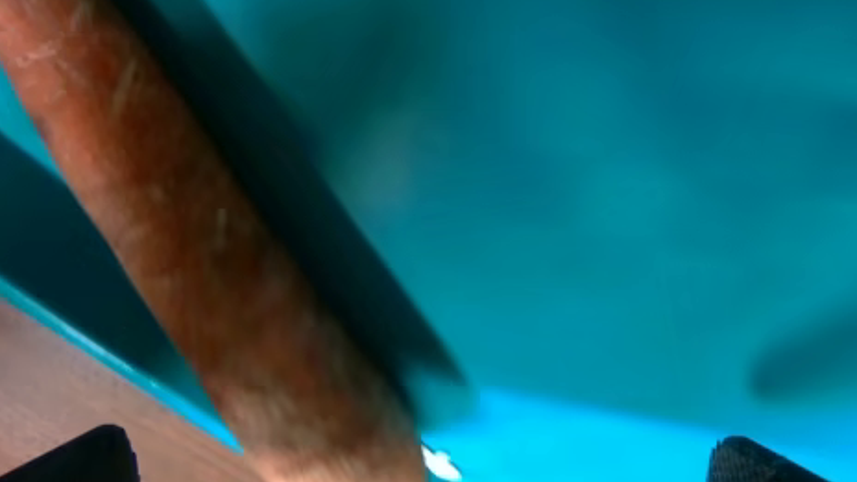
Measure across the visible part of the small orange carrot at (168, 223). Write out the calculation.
Physical size ~ 1.8 cm
Edge pixels: (119, 259), (232, 178)
Size in pixels = sqrt((232 - 119)**2 + (259 - 178)**2) = 139 px
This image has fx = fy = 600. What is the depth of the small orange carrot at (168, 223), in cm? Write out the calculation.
Distance = focal length * physical size / size in pixels = 600 * 1.8 / 139 = 7.8 cm
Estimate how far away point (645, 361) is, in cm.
10.3
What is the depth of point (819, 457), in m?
0.11
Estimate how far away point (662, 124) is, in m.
0.07
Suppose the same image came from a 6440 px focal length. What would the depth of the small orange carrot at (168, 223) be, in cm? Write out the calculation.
Distance = focal length * physical size / size in pixels = 6440 * 1.8 / 139 = 83.4 cm
